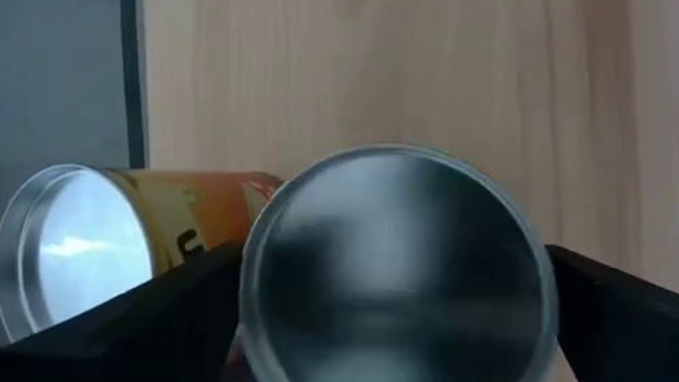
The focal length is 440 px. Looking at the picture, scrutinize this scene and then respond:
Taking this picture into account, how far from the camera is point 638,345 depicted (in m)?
0.072

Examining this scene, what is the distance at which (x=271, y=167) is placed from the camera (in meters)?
0.216

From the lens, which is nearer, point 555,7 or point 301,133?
point 301,133

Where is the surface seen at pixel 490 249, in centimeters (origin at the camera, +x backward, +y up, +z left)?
(-8.9, -1.2, -3.1)

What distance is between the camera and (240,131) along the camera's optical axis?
0.222 metres

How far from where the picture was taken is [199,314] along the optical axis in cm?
8.1

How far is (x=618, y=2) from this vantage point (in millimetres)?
281

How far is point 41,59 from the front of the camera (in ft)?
5.781

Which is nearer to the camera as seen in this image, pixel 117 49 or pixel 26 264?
pixel 26 264

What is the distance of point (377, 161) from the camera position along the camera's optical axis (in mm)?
91

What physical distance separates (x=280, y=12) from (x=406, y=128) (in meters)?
0.085

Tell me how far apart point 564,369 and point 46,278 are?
0.312 m

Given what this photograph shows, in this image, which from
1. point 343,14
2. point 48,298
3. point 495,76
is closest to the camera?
point 48,298

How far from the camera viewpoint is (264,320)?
9.8cm

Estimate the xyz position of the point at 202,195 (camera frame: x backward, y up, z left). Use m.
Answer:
(-0.151, -0.001, 0.046)

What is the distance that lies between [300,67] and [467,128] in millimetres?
84

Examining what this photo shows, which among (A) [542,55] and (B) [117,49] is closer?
(A) [542,55]

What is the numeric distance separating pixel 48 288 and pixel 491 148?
161mm

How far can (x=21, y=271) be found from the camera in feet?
0.460

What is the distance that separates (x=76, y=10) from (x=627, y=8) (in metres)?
1.918

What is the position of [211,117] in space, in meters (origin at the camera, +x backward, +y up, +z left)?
(-0.230, 0.038, 0.065)

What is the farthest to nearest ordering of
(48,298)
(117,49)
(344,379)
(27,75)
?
(27,75)
(117,49)
(48,298)
(344,379)

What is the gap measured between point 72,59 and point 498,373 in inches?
78.24
